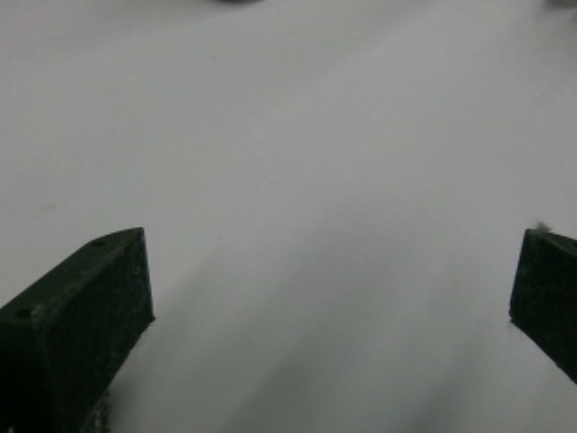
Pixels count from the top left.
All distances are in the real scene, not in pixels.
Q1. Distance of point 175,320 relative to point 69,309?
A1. Roughly 8.2 cm

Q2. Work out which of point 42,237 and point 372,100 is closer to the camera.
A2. Point 42,237

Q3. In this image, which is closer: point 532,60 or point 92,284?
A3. Point 92,284

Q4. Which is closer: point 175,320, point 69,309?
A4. Point 69,309

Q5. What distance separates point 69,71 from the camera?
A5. Roughly 24.4 cm

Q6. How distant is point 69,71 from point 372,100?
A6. Roughly 18.7 cm

